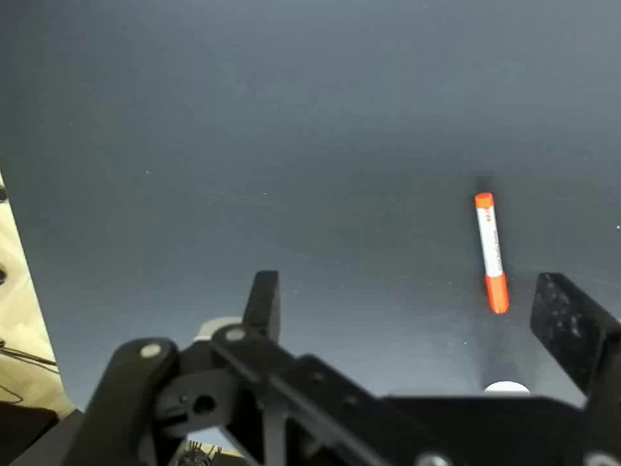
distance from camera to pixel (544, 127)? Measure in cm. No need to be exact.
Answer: about 43 centimeters
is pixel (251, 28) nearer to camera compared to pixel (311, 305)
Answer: yes
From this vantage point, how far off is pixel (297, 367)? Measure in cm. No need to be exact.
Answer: about 9 centimeters
